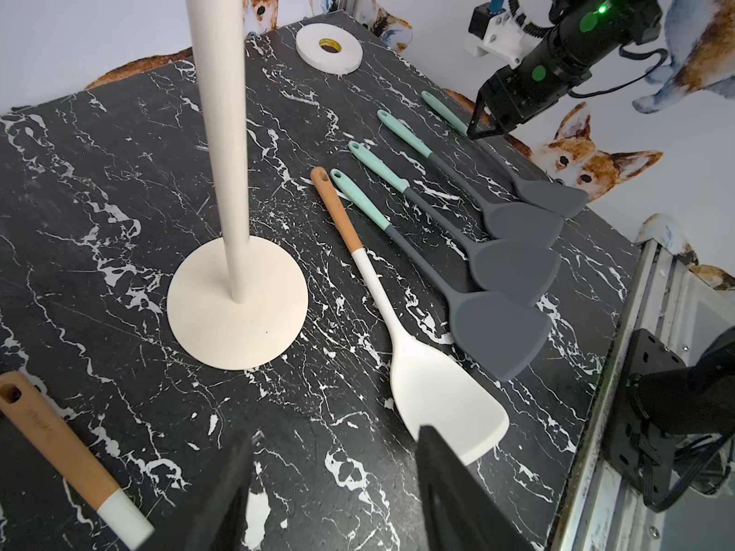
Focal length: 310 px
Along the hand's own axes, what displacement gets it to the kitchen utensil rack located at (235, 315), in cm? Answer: Left by 10.1 centimeters, down by 8.8 centimeters and forward by 19.0 centimeters
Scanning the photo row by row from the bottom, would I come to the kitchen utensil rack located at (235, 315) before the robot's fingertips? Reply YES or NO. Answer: NO
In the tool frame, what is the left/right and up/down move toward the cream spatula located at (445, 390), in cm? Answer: Right by 10.6 centimeters and down by 14.9 centimeters
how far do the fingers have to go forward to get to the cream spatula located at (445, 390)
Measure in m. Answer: 0.157 meters
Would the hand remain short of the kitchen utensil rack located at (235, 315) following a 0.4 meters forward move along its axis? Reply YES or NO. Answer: NO
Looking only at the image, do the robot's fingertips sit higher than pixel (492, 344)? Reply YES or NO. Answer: NO
